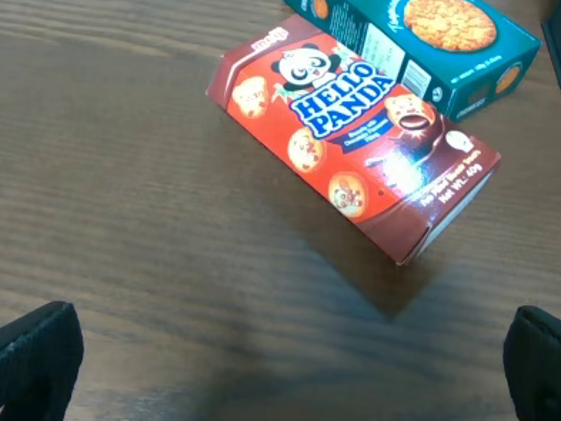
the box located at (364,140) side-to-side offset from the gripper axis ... 1.4 inches to the right
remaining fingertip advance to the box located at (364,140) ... 5.1 inches
